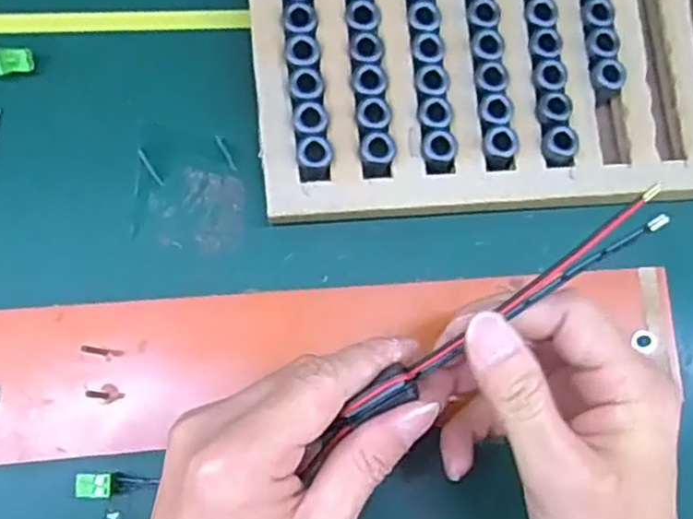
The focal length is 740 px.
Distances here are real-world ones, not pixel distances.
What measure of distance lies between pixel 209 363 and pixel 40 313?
0.082 meters

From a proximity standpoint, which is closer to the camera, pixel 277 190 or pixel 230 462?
pixel 230 462

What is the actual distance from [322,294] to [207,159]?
95mm

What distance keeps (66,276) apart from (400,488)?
197mm

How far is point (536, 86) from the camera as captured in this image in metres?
0.381

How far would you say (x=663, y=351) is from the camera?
0.376 metres

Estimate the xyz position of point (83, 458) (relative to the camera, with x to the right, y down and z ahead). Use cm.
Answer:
(-12.2, 9.4, 34.9)

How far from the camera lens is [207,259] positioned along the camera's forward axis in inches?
14.94

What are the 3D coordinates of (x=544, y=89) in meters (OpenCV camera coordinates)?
(0.103, -0.087, 0.379)

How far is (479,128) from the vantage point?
377 millimetres

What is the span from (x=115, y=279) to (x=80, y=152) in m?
0.069

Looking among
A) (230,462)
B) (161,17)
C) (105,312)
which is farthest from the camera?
(161,17)

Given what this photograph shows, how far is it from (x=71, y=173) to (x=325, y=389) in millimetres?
196

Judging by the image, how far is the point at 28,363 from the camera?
13.86 inches

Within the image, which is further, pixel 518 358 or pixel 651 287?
pixel 651 287

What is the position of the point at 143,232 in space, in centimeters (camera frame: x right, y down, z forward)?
(-10.2, -1.3, 38.0)

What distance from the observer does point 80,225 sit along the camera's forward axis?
1.241 ft

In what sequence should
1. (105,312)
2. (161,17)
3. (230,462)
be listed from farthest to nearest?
(161,17)
(105,312)
(230,462)

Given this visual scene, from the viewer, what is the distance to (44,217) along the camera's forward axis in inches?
14.84

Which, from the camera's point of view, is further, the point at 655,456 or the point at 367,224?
the point at 367,224

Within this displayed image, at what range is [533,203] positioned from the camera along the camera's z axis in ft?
1.236

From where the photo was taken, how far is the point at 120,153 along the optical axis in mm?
388

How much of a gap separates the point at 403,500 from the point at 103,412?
152mm
